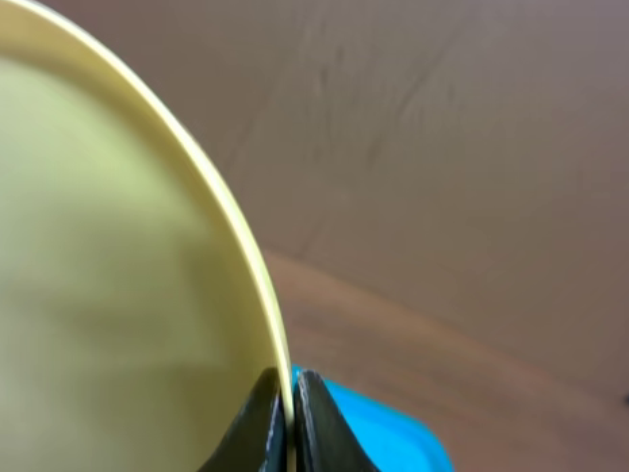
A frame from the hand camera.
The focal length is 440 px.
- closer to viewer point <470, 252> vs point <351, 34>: point <351, 34>
